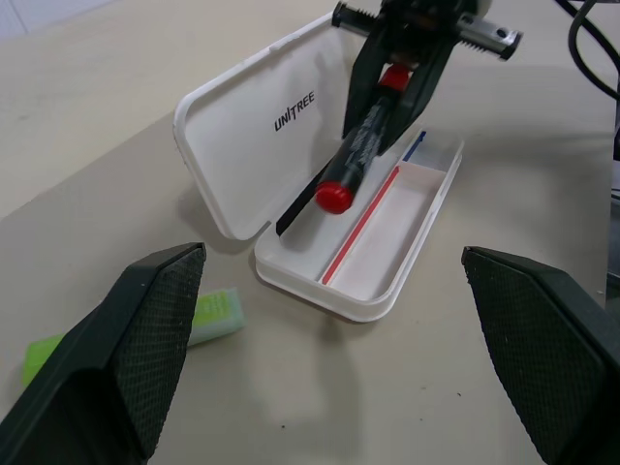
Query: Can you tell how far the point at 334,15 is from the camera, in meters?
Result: 0.23 meters.
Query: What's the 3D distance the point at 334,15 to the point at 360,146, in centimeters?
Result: 10 centimeters.
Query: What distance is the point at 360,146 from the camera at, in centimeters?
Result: 19 centimeters.
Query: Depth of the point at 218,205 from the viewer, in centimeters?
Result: 21 centimeters.
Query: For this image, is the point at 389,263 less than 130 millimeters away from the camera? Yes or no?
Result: No.
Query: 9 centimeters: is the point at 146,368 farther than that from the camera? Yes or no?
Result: No.
